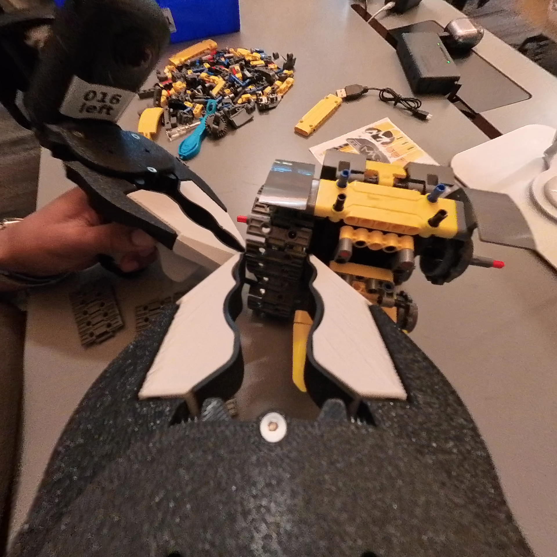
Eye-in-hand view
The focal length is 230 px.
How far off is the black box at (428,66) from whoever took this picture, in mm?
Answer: Approximately 343 mm.
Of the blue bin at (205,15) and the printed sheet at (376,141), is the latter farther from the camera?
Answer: No.
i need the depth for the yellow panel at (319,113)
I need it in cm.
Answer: Approximately 33.1 cm.
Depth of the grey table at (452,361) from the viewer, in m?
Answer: Approximately 0.204 m.
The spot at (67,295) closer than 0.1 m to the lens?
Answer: No.
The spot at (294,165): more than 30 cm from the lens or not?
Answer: No.
